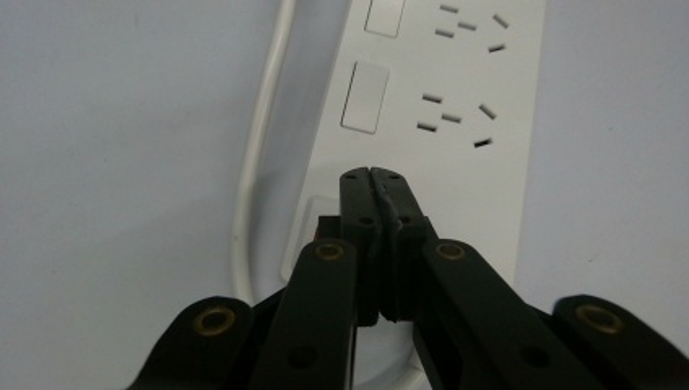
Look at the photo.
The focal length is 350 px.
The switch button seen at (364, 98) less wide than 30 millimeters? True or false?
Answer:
True
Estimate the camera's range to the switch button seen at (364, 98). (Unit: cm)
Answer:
14.1 centimeters
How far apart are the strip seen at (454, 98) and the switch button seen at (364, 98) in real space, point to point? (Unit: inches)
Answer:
1.5 inches
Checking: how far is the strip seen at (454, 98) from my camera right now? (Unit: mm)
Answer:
144 millimeters
